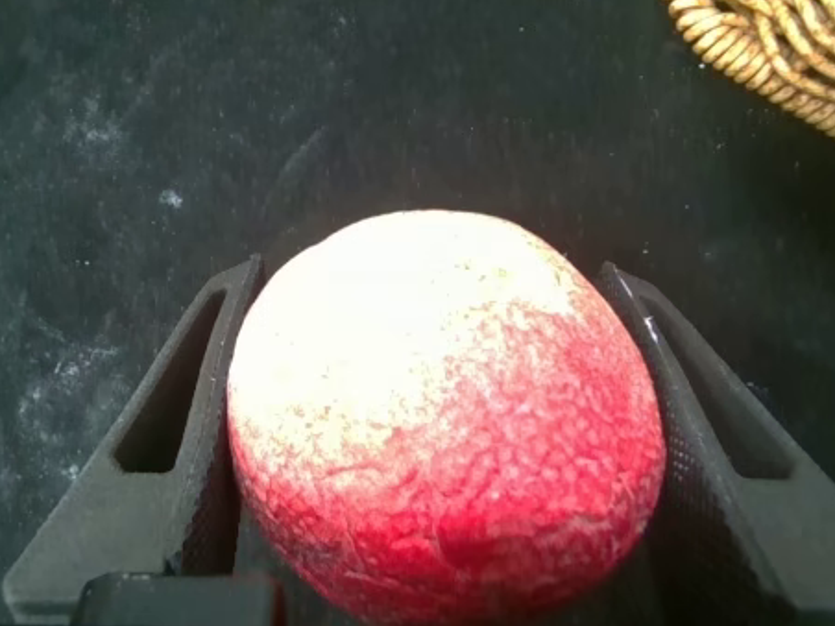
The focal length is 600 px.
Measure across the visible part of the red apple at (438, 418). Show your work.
Actual size ≈ 6.3 cm
Edges: (236, 463), (647, 372)
Size in the image = √((647 - 236)² + (463 - 372)²) = 421 px
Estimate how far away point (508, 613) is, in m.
0.078
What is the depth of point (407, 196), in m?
0.140
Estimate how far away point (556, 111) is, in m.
0.140
